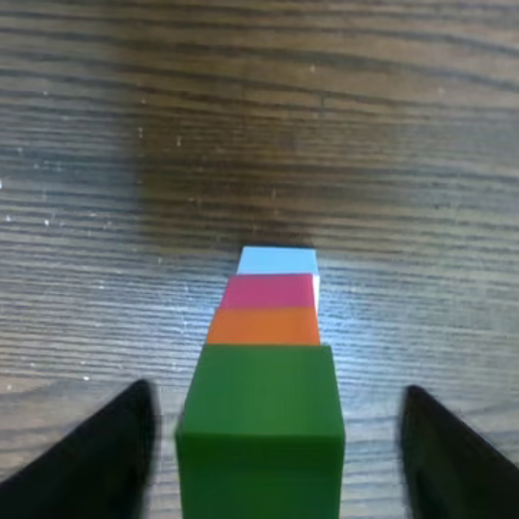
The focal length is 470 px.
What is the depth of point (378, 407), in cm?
19.1
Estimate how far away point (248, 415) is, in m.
0.073
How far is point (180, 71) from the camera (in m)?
0.151
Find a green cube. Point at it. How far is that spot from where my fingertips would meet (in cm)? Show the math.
Where the fingertips would meet: pixel (276, 409), depth: about 9.9 cm
Green cube: pixel (258, 437), depth: about 7.0 cm
Forward = object depth - fingertip depth = 7.0 - 9.9 = -2.9 cm
Right of the fingertips: about -0.3 cm
Down from the fingertips: about -0.5 cm
Total distance = sqrt(forward^2 + right^2 + down^2) = sqrt((-2.9)^2 + (-0.3)^2 + (-0.5)^2) = 3.0 cm
